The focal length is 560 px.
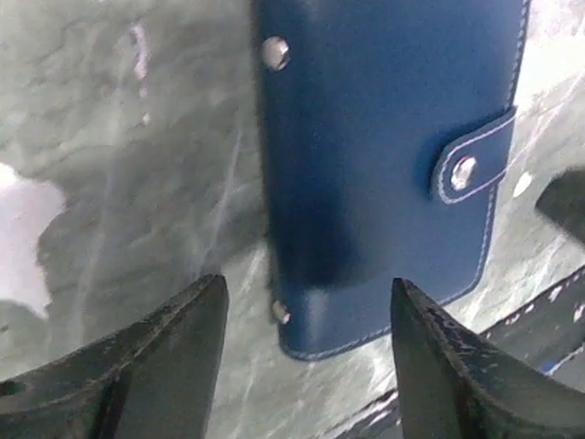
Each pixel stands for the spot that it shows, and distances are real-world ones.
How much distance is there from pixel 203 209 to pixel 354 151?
0.040m

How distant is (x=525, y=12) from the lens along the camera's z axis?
14.6 cm

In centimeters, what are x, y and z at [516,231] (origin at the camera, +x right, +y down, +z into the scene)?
(9.4, 0.5, 23.0)

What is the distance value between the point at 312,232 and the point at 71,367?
0.235 ft

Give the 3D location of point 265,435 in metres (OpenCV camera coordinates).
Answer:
(-0.009, 0.075, 0.197)

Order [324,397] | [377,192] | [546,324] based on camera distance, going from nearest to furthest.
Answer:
[377,192]
[324,397]
[546,324]

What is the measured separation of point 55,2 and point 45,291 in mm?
62

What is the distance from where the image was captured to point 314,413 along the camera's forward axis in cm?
20.7

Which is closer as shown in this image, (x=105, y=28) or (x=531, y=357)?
(x=105, y=28)

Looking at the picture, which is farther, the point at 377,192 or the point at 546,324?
the point at 546,324

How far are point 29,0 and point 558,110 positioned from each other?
182 mm

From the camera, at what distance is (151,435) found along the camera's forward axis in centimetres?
7.5

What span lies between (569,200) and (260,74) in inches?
3.17

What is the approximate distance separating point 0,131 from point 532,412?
103 mm

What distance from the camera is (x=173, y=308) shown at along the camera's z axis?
0.378 feet

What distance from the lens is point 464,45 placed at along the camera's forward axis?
0.139m

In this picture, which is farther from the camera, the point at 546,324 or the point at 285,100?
the point at 546,324

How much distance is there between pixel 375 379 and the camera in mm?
220

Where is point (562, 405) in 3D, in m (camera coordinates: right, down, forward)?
(0.034, 0.023, 0.068)

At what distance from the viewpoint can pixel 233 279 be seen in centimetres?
15.8

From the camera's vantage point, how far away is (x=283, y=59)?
0.396 feet

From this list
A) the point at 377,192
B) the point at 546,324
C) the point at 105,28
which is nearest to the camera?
the point at 105,28

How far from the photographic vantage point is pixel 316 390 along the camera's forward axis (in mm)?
202
